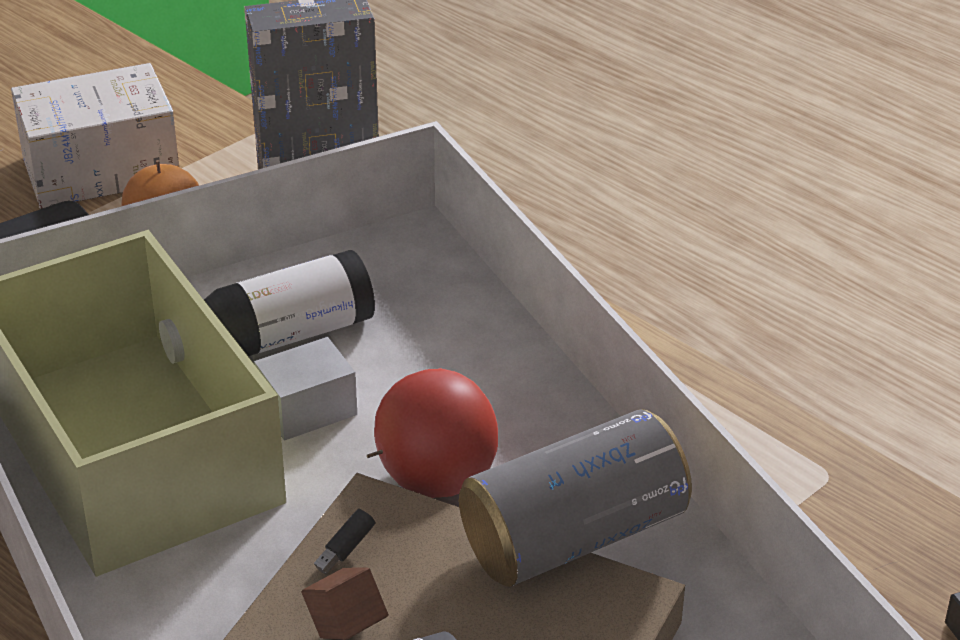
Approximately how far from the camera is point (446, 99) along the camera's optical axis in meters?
3.36

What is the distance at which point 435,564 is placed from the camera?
109.7cm

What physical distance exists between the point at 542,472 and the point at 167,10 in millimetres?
2237

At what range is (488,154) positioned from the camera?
3.22 metres

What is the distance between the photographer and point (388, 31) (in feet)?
11.67

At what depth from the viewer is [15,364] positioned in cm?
115.3

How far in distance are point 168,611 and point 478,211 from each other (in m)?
0.40

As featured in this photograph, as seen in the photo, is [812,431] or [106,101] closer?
[812,431]

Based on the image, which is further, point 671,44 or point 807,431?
point 671,44

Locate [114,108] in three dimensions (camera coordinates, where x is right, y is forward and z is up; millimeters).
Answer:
(-279, 1438, 161)

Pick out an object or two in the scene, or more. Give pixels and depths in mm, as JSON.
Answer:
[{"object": "box", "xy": [93, 132], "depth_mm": 1423}]

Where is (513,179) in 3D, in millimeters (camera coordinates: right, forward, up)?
(56, 3162, 236)

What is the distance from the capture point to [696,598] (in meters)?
1.12

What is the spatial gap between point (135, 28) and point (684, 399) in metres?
2.13

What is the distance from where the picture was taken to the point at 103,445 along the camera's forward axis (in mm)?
1223

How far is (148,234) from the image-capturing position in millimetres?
1261

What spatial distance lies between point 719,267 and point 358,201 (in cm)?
162.7

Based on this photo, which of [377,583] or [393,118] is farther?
[393,118]
